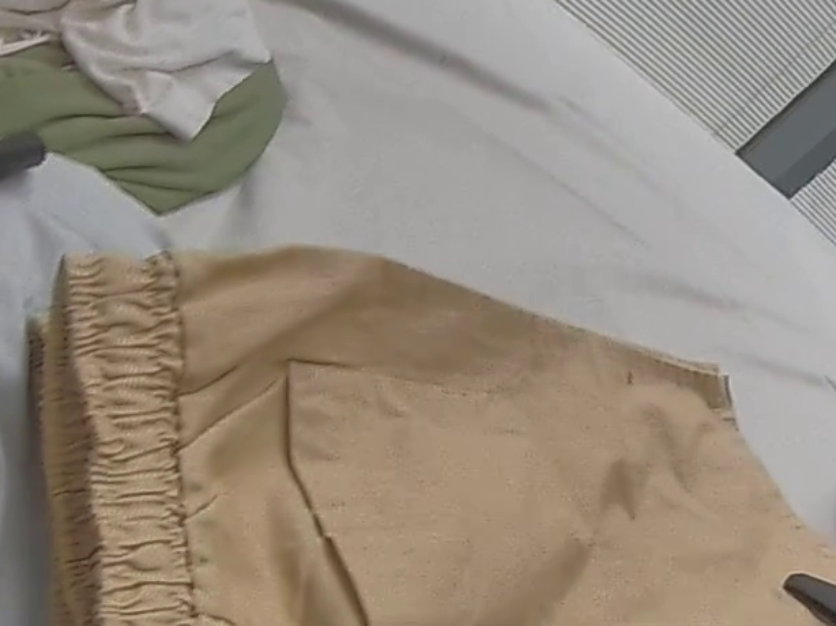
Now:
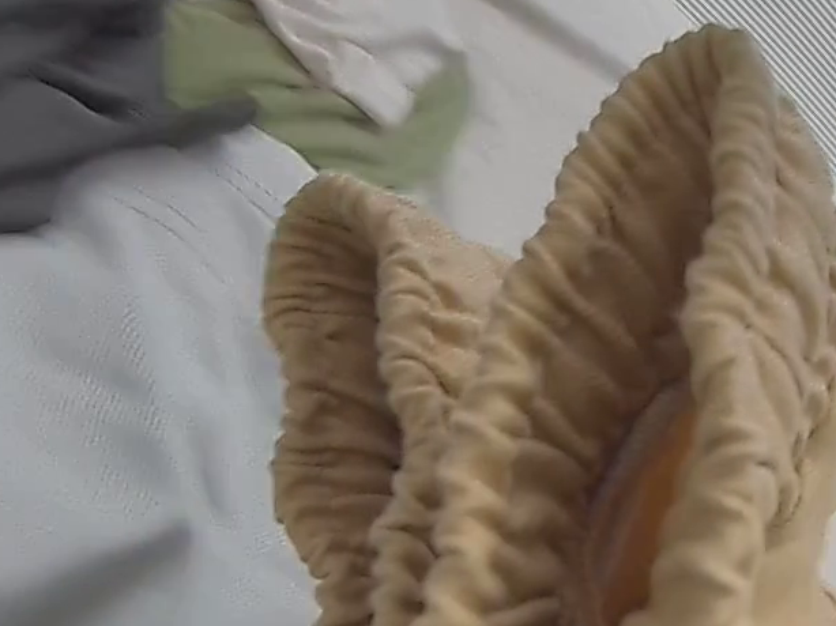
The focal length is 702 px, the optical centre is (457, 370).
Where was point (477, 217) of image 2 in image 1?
[286, 210]
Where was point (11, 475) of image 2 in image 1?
out of view
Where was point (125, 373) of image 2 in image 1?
out of view
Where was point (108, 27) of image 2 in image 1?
out of view
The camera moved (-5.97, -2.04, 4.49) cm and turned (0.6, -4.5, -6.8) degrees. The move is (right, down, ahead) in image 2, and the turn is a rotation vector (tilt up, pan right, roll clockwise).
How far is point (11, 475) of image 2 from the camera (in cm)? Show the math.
Match in image 1: out of view, so can't triangulate
Estimated depth ≈ 11.0 cm
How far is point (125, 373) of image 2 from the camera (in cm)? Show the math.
Match in image 1: out of view, so can't triangulate
Estimated depth ≈ 13.3 cm
